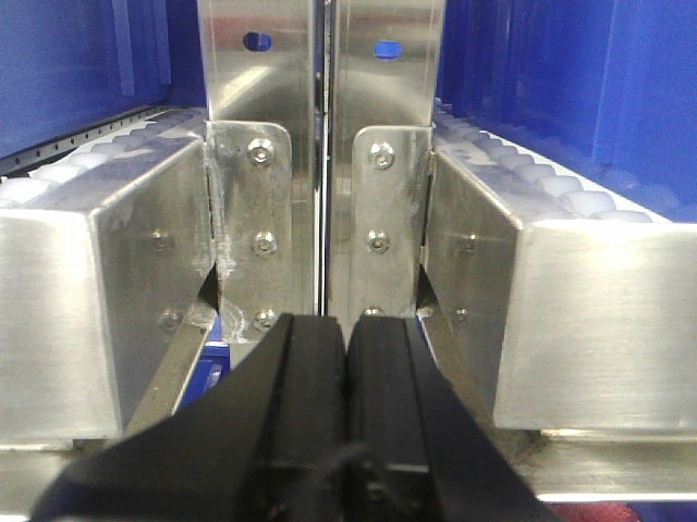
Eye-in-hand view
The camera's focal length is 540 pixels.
Operator: Where along the depth axis is the spot at pixel (668, 237), counting from the camera?
A: 140 millimeters
B: 78 millimeters
Robot: A
Operator: depth of the spot at pixel (158, 56) relative to the spot at pixel (435, 455), how much more
A: 437 millimeters
B: 243 millimeters
C: 789 millimeters
Robot: A
Operator: Does the spot at pixel (661, 298) appear closer to the camera than the spot at pixel (684, 136) in this picture?
A: No
B: Yes
Robot: B
